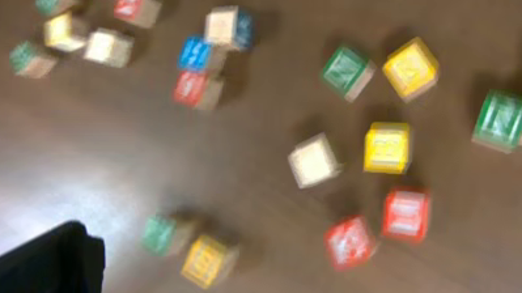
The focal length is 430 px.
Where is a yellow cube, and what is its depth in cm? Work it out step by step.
Position in the image: (411, 67)
Opposite edges: (398, 50), (426, 89)
Size in the image = sqrt((426 - 398)^2 + (89 - 50)^2) = 48 px
True size: about 3.9 cm
Distance from the camera = focal length * true size / size in the image = 430 * 3.9 / 48 = 34.9 cm
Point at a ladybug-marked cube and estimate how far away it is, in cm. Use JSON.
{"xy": [501, 120], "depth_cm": 31.1}
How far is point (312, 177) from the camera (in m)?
0.355
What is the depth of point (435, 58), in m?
0.364
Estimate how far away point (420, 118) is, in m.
0.359
